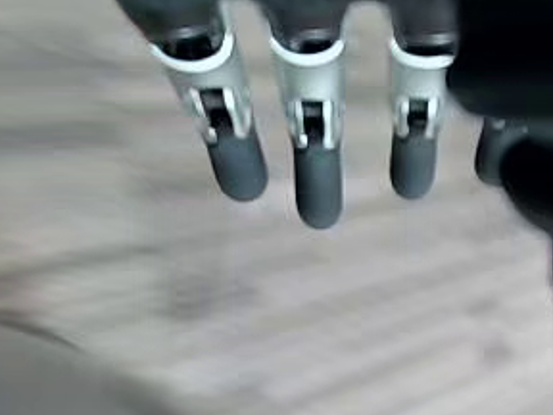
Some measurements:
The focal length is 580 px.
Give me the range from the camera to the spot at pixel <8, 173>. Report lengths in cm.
58.6 centimeters
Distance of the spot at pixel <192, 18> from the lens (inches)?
4.5 inches
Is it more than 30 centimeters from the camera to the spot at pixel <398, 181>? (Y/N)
N
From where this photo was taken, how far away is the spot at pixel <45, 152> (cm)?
60.1 centimeters
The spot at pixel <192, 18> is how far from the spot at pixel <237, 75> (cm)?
3.7 centimeters
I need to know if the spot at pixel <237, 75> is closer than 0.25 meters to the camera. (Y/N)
Y
